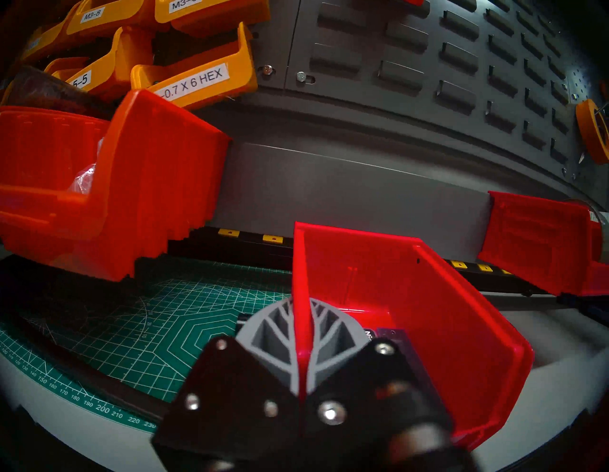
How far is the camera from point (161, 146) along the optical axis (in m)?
0.092

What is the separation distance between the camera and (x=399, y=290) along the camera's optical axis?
0.641 feet

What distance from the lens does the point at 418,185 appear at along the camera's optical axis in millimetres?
219

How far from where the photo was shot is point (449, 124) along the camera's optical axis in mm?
238

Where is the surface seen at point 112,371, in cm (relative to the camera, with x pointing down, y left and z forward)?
(8.5, 12.2, 12.1)

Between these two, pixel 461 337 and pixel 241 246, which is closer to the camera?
pixel 461 337

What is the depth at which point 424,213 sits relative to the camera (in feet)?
0.740

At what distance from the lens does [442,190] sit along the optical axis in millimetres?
222

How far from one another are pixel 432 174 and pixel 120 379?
34.0cm

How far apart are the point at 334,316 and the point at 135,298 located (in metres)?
0.207

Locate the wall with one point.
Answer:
[361, 164]

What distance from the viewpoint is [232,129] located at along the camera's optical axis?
0.754 feet

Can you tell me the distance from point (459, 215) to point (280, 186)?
18.8 cm

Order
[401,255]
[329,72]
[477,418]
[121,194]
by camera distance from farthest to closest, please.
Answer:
1. [329,72]
2. [401,255]
3. [477,418]
4. [121,194]

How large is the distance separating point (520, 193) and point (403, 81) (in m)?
0.236

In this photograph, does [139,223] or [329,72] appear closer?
[139,223]

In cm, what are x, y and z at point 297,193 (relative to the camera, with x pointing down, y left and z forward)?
(-4.0, 0.5, 21.1)

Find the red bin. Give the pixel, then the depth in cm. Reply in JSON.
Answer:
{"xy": [412, 296], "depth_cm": 17.9}

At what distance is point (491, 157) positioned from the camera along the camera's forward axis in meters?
0.254
